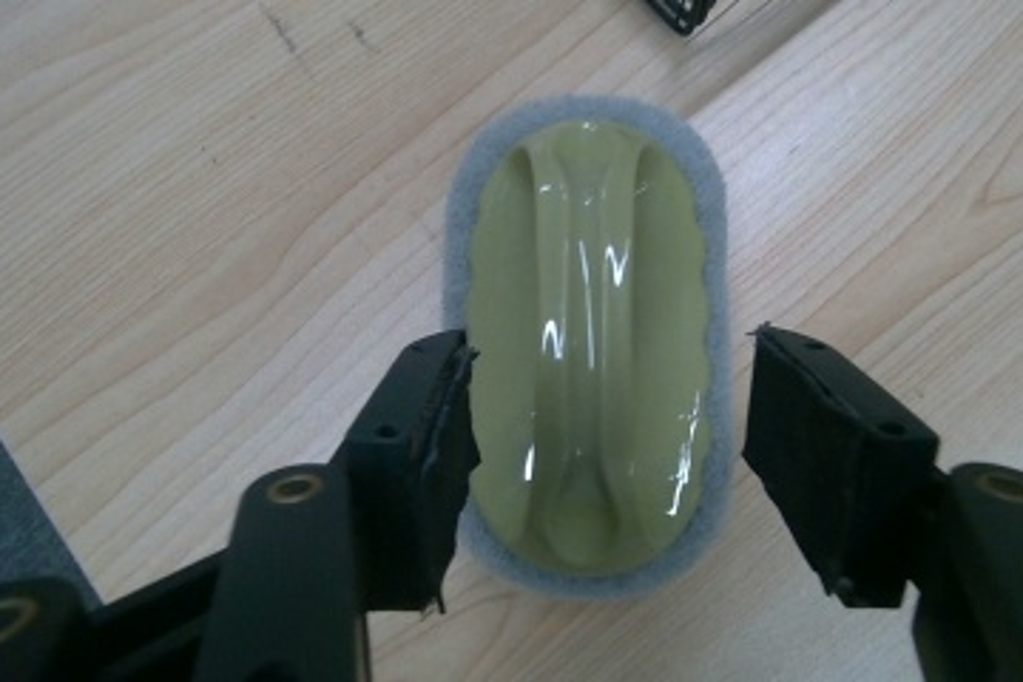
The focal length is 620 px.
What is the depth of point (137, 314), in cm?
19.5
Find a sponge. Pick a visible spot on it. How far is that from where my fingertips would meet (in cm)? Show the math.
Where the fingertips would meet: pixel (601, 382), depth ≈ 11.4 cm
Sponge: pixel (592, 319), depth ≈ 14.4 cm
Ahead = object depth − fingertip depth = 14.4 − 11.4 = 3.0 cm
Right of the fingertips ≈ 0.1 cm
Down from the fingertips ≈ -1.3 cm
Distance = √(ahead² + right² + down²) = √(3.0² + 0.1² + (-1.3)²) = 3.3 cm
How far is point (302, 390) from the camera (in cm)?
18.8
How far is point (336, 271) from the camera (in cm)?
19.3
